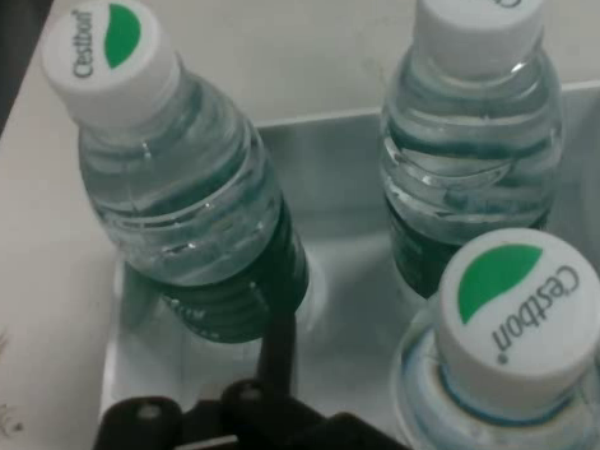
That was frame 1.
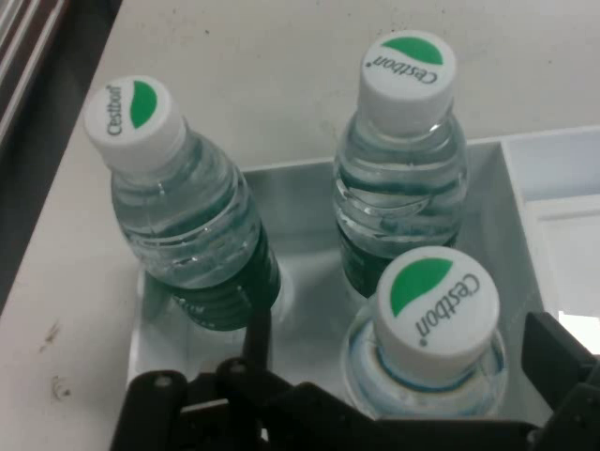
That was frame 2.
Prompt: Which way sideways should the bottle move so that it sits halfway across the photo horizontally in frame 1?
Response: Left

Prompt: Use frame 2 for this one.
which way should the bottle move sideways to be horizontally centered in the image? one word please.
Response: Left

